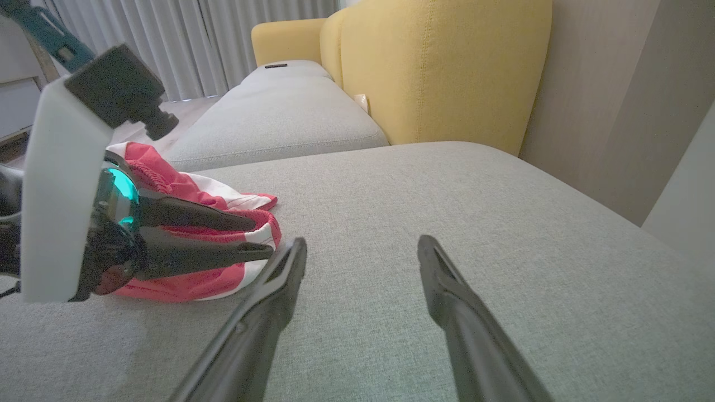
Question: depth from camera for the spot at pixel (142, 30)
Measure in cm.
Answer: 288.6

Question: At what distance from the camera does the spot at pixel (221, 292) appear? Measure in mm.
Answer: 207

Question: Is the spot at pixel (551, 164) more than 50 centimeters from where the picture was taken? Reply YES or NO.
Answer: YES.

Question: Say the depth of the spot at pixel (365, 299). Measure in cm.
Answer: 21.1

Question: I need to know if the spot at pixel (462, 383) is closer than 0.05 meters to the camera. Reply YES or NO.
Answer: NO.

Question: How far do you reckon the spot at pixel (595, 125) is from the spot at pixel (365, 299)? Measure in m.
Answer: 0.606

